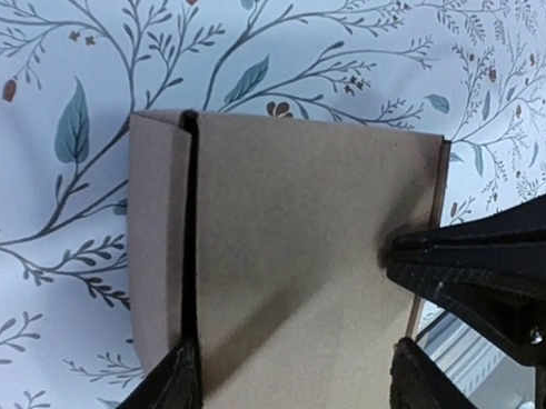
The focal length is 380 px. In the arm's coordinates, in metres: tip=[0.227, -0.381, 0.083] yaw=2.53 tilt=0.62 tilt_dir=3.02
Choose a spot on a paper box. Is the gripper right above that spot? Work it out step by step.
Paper box: pixel (275, 212)
Going straight down, the gripper lands at: (268, 331)
Offset right in the image ~ 0.003 m
Offset up in the image ~ 0.038 m
Image right, in the arm's axes = (cos(yaw), sin(yaw)) = (cos(2.53), sin(2.53)) = (-0.819, 0.574)
Image up, in the arm's axes = (-sin(yaw), cos(yaw)) = (-0.574, -0.819)
Move = offset right * image right + offset up * image up = 0.003 * (-0.819, 0.574) + 0.038 * (-0.574, -0.819) = (-0.024, -0.029) m
Goal = tip + move = (0.227, -0.381) + (-0.024, -0.029) = (0.203, -0.410) m
Distance to move = sqrt((-0.024)**2 + (-0.029)**2) = 0.038 m
Lined up (within 0.02 m)? 0.038 >= 0.02, so no
